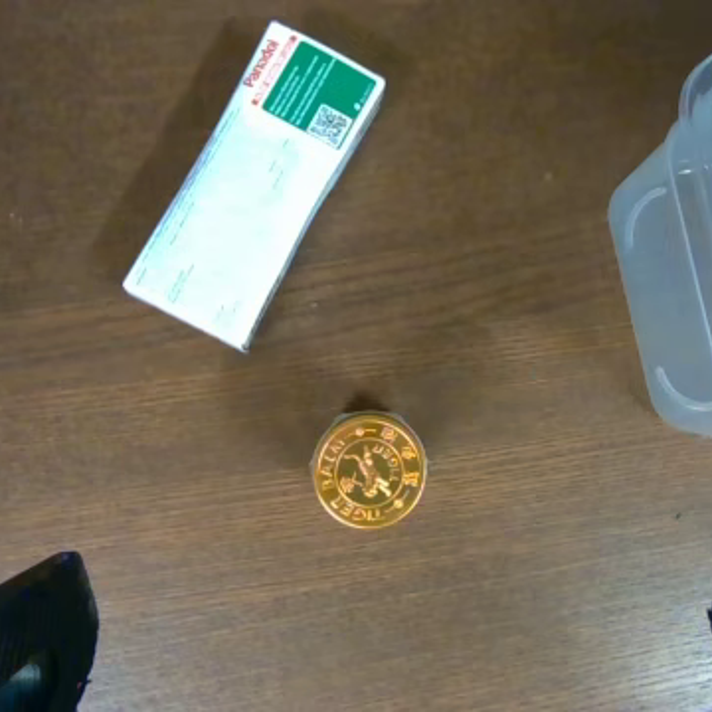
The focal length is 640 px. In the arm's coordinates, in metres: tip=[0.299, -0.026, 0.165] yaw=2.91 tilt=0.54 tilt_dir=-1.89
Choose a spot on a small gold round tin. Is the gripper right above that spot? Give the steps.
Small gold round tin: pixel (368, 471)
Spot straight below the gripper: (388, 488)
Gap right in the image ≈ -0.006 m
Gap up in the image ≈ 0.006 m
Image right, in the arm's axes = (cos(yaw), sin(yaw)) = (cos(2.91), sin(2.91)) = (-0.973, 0.230)
Image up, in the arm's axes = (-sin(yaw), cos(yaw)) = (-0.230, -0.973)
Move = gap right * image right + gap up * image up = -0.006 * (-0.973, 0.230) + 0.006 * (-0.230, -0.973) = (0.004, -0.007) m
New position = tip + move = (0.299, -0.026) + (0.004, -0.007) = (0.303, -0.033) m
Length of the move = sqrt(0.004^2 + (-0.007)^2) = 0.008 m
Lined up (within 0.02 m)? 0.008 < 0.02, so yes
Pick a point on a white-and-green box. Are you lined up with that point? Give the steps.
White-and-green box: pixel (256, 182)
Spot straight below the gripper: (388, 488)
Gap right in the image ≈ -0.051 m
Gap up in the image ≈ 0.112 m
Image right, in the arm's axes = (cos(yaw), sin(yaw)) = (cos(2.91), sin(2.91)) = (-0.973, 0.230)
Image up, in the arm's axes = (-sin(yaw), cos(yaw)) = (-0.230, -0.973)
Move = gap right * image right + gap up * image up = -0.051 * (-0.973, 0.230) + 0.112 * (-0.230, -0.973) = (0.024, -0.121) m
New position = tip + move = (0.299, -0.026) + (0.024, -0.121) = (0.323, -0.147) m
Length of the move = sqrt(0.024^2 + (-0.121)^2) = 0.123 m
Lined up (within 0.02 m)? 0.123 >= 0.02, so no
